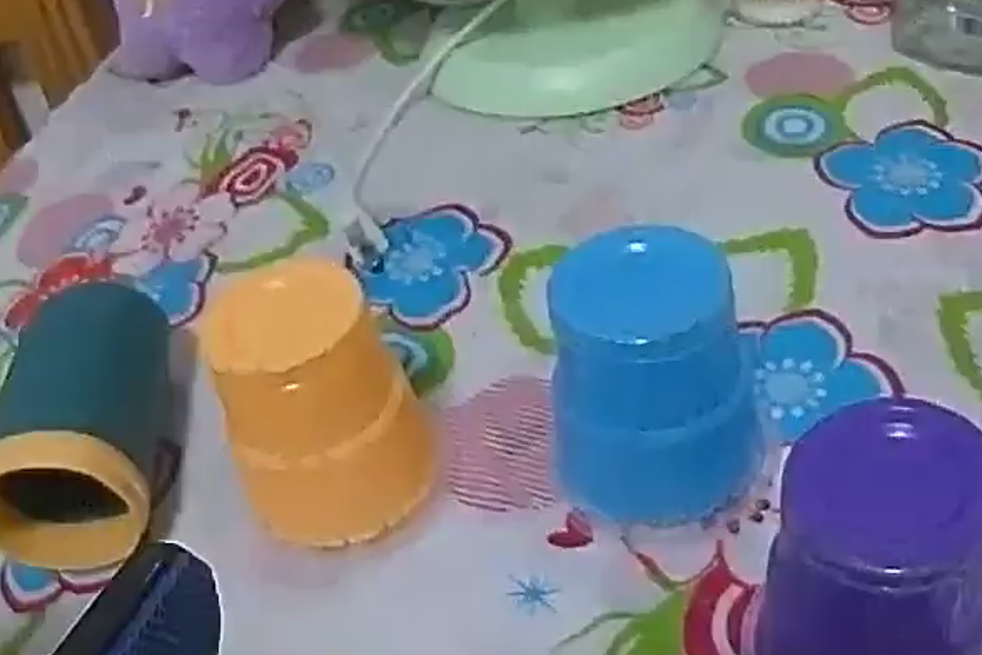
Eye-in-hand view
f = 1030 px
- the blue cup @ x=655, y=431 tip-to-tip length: 9.1 cm.
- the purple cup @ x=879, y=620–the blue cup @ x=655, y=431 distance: 9.6 cm.
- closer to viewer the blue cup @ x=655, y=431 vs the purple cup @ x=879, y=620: The purple cup.
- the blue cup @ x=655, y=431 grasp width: 5.7 cm.
